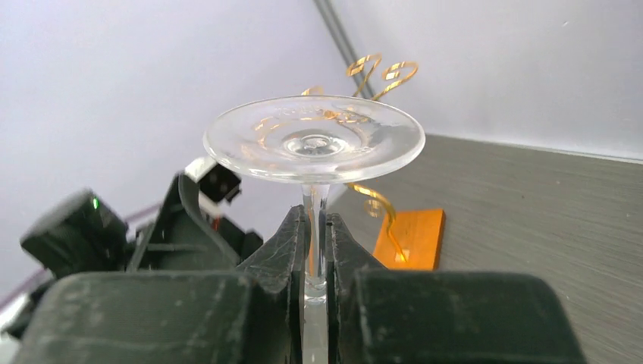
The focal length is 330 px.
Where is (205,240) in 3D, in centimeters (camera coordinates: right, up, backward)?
(-8.9, -4.4, -24.9)

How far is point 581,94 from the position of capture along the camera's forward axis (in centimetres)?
52.6

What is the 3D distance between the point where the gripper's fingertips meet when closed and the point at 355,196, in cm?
67.1

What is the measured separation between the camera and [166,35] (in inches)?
24.67

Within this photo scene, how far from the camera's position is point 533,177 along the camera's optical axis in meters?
0.590

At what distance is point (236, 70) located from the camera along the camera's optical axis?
0.716 m

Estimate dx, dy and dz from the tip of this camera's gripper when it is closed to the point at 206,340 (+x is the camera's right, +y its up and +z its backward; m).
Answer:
(-0.009, 0.001, 0.117)

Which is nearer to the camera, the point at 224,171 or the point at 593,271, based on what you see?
the point at 224,171

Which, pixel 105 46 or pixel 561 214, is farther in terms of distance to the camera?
pixel 105 46

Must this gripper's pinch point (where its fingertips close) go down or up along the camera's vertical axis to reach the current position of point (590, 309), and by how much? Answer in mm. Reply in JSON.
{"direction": "down", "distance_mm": 140}

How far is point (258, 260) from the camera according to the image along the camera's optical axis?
0.089m

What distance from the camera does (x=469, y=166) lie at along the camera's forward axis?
0.692 m

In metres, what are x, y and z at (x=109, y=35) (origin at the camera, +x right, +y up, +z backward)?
(-0.381, 0.264, -0.578)

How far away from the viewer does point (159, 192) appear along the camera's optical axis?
686 millimetres

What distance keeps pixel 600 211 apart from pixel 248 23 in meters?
0.731

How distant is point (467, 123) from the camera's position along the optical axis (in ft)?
2.457

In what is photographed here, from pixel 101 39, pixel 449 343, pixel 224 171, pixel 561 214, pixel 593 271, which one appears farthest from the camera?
pixel 101 39

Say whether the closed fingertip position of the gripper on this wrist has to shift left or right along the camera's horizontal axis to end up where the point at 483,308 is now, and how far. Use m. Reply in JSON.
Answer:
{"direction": "right", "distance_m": 0.019}

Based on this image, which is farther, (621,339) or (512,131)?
(512,131)

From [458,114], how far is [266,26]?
47.8 cm

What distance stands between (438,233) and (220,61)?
0.559 m

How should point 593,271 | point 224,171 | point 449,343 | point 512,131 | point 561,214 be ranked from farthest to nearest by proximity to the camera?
point 512,131 → point 561,214 → point 593,271 → point 224,171 → point 449,343

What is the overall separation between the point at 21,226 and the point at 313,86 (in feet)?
2.140

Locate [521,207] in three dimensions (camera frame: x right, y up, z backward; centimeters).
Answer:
(33.9, -4.2, -55.7)

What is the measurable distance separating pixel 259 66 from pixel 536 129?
59.2 centimetres

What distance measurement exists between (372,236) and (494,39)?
42.9 cm

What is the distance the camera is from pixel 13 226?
1.850ft
